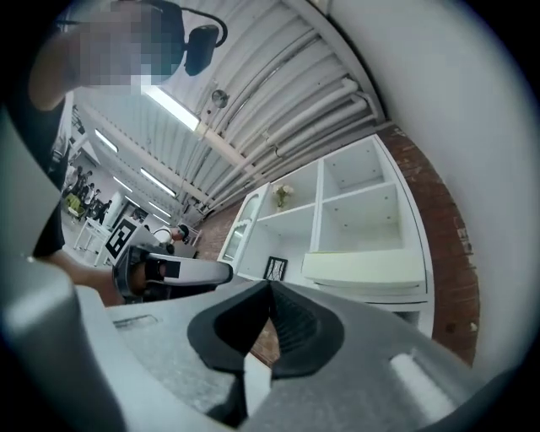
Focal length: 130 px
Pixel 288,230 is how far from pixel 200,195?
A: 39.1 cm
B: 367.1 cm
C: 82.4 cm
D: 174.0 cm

B

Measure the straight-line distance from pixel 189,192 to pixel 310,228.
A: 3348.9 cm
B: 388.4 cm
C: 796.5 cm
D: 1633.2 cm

B

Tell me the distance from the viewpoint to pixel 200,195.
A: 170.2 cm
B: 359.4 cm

B

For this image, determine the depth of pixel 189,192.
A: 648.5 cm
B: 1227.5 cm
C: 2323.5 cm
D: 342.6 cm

D

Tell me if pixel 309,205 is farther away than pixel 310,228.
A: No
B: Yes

A

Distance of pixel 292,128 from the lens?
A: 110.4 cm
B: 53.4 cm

A

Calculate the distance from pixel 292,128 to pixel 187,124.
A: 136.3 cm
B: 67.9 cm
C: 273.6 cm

A

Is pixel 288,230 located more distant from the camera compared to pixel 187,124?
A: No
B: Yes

A

